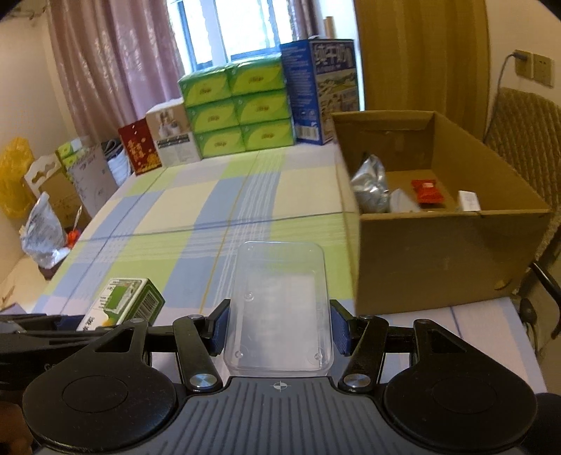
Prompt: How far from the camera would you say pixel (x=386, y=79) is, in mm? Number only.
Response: 630

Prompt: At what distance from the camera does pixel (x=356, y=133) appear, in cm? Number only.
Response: 44.6

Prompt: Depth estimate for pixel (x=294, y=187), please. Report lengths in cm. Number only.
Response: 50.0

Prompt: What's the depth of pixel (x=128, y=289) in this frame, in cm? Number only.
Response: 19.1

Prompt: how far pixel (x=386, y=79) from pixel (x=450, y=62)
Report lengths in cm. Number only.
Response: 25.5

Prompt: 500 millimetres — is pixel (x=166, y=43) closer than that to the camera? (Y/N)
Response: N

